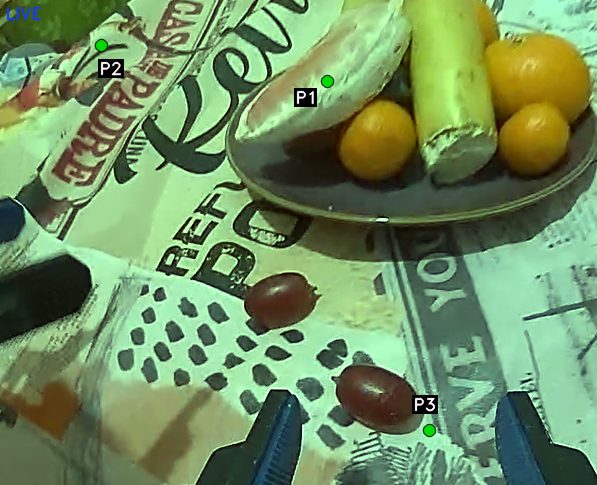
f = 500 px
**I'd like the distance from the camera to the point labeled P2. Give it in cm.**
~42 centimeters

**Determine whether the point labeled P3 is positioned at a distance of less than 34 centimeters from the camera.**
yep

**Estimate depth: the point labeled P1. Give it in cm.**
~21 centimeters

